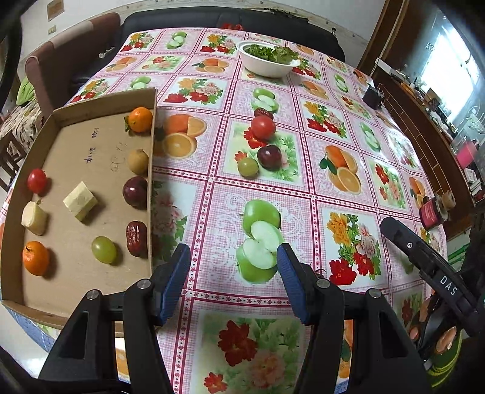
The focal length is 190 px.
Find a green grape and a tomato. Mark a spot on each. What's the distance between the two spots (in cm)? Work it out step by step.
Green grape: pixel (103, 249), depth ~ 12.7 cm
Tomato: pixel (263, 128), depth ~ 22.8 cm
Offset in the image plane ~ 20.1 cm
Depth offset = 22.8 - 12.7 = 10.1 cm
Distance = sqrt(offset in the image plane**2 + depth offset**2) = sqrt(20.1**2 + 10.1**2) = 22.5 cm
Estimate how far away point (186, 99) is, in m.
0.272
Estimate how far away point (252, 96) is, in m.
0.297
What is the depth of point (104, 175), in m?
0.179
